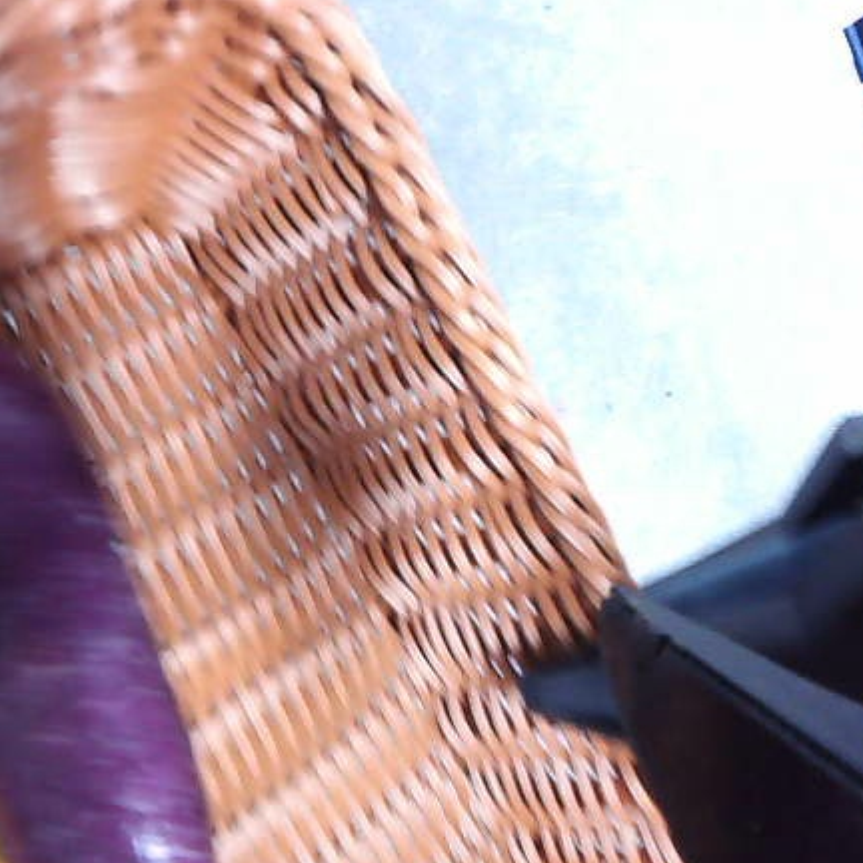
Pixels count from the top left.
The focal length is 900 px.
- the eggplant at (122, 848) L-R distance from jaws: Left: 1.3 cm
